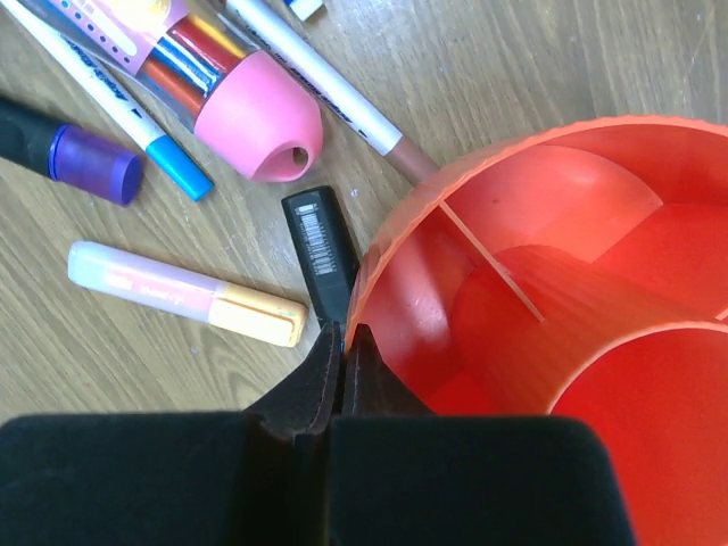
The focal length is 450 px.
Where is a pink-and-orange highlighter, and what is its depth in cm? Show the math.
Pixel: (182, 294)
Edges: (68, 258), (303, 328)
Size in the image = √((303 - 68)² + (328 - 258)²) = 245 px
True size ≈ 11.8 cm
Depth = focal length × true size / size in the image = 450 × 11.8 / 245 = 21.7 cm
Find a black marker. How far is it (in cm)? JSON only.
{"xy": [319, 250], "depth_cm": 20.4}
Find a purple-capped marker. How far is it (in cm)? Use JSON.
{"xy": [85, 163], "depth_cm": 19.2}
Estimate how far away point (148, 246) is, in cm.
22.3
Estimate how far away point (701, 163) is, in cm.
12.6
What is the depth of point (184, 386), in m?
0.252
